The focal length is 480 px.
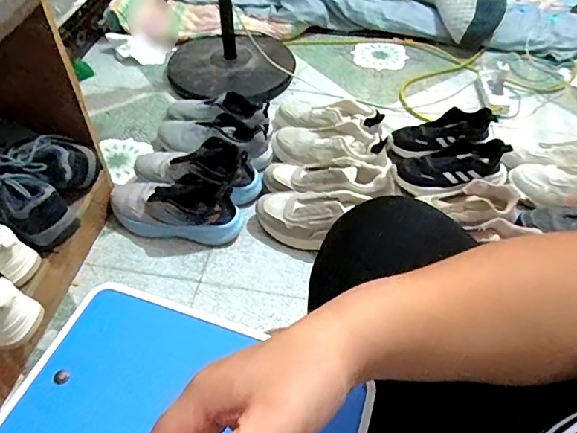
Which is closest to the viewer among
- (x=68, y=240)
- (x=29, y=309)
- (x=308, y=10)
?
(x=29, y=309)

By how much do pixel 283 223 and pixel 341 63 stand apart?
706 mm

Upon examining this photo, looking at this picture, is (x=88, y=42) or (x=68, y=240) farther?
(x=88, y=42)

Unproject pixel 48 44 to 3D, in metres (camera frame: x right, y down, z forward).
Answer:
(-0.394, -0.283, 0.771)

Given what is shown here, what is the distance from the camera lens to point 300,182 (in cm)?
101.2

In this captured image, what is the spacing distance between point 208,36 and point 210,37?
18 millimetres

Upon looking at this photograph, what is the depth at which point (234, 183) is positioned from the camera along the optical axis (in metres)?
1.01

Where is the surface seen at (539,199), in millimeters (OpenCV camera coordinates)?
(519, -35, 1008)

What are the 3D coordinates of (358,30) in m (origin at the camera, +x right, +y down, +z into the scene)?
(0.227, -0.601, 1.554)

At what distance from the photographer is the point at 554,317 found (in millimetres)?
289

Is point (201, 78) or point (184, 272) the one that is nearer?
point (184, 272)

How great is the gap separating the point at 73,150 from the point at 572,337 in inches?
33.51

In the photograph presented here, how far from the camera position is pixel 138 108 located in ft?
4.27

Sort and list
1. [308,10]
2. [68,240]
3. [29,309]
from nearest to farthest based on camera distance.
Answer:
[29,309], [68,240], [308,10]

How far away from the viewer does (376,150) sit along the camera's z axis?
3.373ft

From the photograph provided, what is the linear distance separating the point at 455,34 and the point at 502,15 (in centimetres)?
13.6

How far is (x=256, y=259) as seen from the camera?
96.7 cm

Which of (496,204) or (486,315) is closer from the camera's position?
(486,315)

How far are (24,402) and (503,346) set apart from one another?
0.33m

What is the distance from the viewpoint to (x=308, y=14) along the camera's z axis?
153.8 centimetres

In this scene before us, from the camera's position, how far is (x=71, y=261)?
2.925 feet

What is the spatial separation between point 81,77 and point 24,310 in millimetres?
920

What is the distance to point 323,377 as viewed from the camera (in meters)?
0.22
